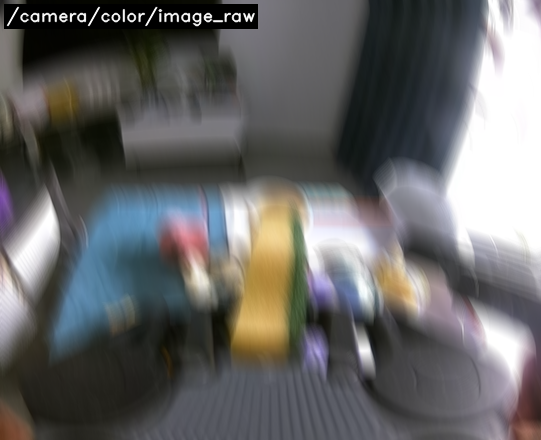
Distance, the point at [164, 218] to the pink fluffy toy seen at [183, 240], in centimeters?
~14.9cm
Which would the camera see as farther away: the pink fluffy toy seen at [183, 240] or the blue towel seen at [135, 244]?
the blue towel
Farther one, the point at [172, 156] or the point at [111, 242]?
the point at [172, 156]
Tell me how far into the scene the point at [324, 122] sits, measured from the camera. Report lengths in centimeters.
~167.7cm
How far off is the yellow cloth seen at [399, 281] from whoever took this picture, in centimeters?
~33.9cm
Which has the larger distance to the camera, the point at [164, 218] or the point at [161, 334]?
the point at [164, 218]
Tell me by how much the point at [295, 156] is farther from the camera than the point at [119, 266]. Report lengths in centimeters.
~132.2cm
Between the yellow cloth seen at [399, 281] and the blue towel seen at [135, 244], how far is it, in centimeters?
~43.3cm
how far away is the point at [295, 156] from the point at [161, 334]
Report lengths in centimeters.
~170.0cm
